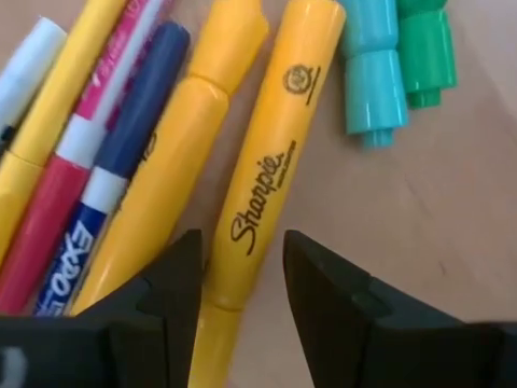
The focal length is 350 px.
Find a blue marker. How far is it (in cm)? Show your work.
Pixel: (121, 151)
Opposite edges: (95, 164), (128, 180)
Size in the image = √((128 - 95)² + (180 - 164)²) = 37 px
Real size ≈ 1.0 cm
Depth = focal length × real size / size in the image = 350 × 1.0 / 37 = 9.5 cm
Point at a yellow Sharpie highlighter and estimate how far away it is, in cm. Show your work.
Pixel: (236, 28)
Opposite edges: (152, 150), (199, 173)
Size in the image = √((199 - 152)² + (173 - 150)²) = 52 px
Real size ≈ 1.5 cm
Depth = focal length × real size / size in the image = 350 × 1.5 / 52 = 10.1 cm
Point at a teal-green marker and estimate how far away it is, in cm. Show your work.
Pixel: (424, 47)
Opposite edges: (400, 55), (453, 48)
Size in the image = √((453 - 400)² + (55 - 48)²) = 53 px
Real size ≈ 1.7 cm
Depth = focal length × real size / size in the image = 350 × 1.7 / 53 = 11.2 cm
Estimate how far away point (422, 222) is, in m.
0.130
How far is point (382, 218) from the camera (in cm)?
12.8
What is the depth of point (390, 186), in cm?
12.7
